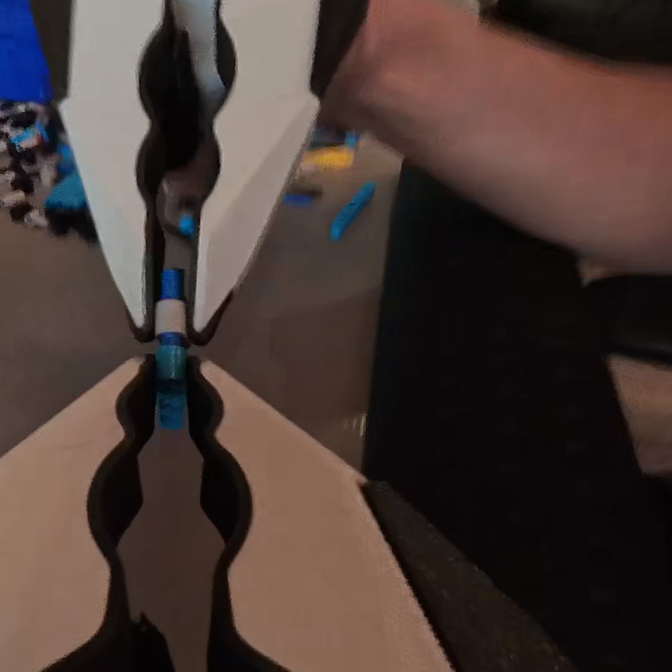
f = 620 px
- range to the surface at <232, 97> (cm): 15.8
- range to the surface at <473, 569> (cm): 8.4
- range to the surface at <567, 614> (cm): 19.8
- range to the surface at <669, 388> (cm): 155.4
